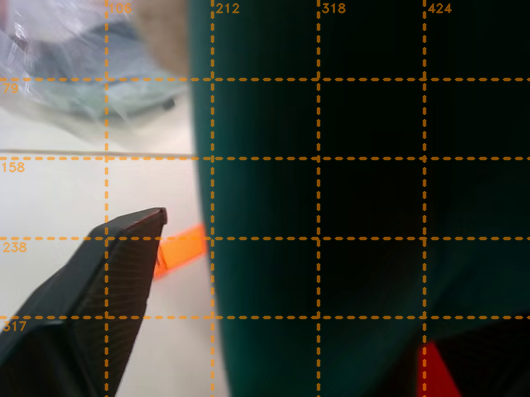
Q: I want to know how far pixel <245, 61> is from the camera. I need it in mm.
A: 61
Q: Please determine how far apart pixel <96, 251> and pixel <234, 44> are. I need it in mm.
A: 50
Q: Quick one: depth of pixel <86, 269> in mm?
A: 62
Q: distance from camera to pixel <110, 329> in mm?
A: 62
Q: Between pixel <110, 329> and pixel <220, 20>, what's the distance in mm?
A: 65
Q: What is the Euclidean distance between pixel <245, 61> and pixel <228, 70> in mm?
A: 6
